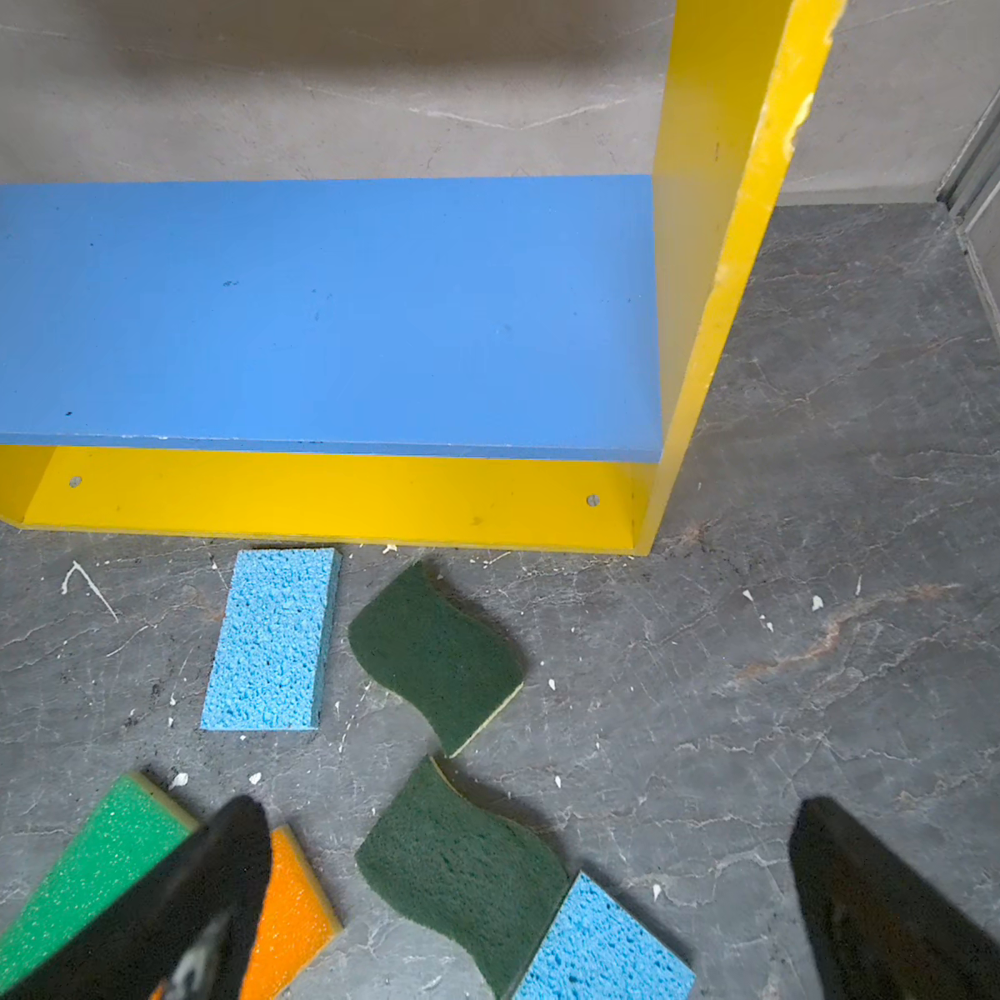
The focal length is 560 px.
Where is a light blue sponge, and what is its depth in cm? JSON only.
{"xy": [263, 689], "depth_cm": 38.6}
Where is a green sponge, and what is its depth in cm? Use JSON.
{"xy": [463, 869], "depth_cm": 32.4}
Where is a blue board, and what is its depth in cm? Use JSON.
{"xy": [347, 317], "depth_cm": 34.1}
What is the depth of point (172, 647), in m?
0.41
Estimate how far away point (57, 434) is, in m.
0.32
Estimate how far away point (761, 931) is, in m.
0.32
